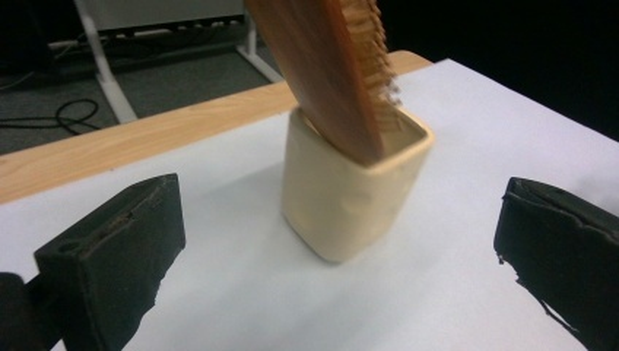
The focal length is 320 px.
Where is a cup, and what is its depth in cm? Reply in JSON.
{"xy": [349, 193], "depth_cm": 20.0}
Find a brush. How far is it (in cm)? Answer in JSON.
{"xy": [332, 66], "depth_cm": 13.4}
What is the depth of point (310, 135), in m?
0.204
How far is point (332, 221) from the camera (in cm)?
22.5
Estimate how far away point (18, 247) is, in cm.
24.0
